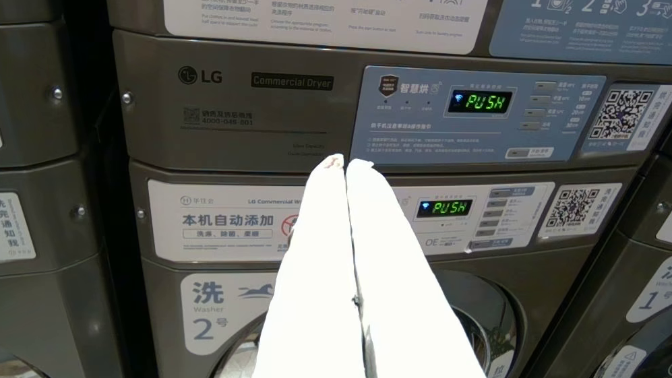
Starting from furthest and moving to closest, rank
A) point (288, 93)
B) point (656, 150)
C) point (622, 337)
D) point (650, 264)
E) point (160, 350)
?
point (622, 337) → point (650, 264) → point (656, 150) → point (160, 350) → point (288, 93)

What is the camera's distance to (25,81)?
373mm

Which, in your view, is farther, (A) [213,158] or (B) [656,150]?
(B) [656,150]

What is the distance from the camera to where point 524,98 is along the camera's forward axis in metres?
0.48

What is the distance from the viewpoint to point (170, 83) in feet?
1.27

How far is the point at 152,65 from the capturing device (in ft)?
1.25

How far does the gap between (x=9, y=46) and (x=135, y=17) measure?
0.11 meters

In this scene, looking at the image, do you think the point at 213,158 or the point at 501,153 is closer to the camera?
the point at 213,158

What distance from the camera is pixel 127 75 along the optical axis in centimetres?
39.2

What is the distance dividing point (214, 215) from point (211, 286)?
0.11 meters

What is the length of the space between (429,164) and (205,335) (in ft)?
1.20

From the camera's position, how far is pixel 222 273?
521 mm

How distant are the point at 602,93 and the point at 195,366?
62.5 cm

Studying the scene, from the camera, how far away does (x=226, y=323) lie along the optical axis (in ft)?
1.87

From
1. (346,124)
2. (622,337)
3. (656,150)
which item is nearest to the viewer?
(346,124)

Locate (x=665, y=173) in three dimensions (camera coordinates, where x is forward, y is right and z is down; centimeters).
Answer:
(65.1, 46.2, -2.1)

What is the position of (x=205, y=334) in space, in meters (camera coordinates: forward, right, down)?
(0.574, -0.176, 0.196)

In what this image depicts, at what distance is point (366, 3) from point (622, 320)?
0.70 meters

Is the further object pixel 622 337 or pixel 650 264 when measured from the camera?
pixel 622 337

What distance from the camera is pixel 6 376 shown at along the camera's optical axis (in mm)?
547

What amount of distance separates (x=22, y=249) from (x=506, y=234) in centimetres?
58.5

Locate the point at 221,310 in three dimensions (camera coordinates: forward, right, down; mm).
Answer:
(553, -149, 156)

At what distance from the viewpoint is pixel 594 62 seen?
489 mm
